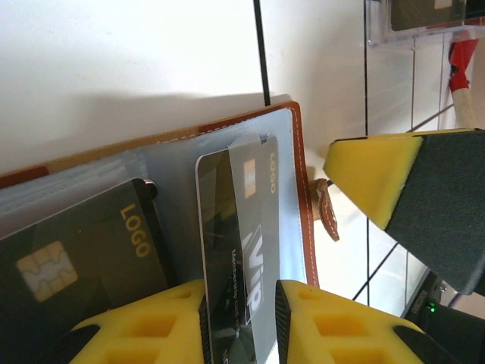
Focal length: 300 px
Q: In this shot, which object is closer to the gripper's fingertips, the brown cover at 16,177 or the dark credit card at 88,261?
A: dark credit card
Q: In the image, does the dark card printed LOGO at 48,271 appear to the left of the gripper? Answer yes or no.
A: Yes.
Q: So the gripper's too close to the dark card printed LOGO — which way should it move in the image, up or down?
A: down
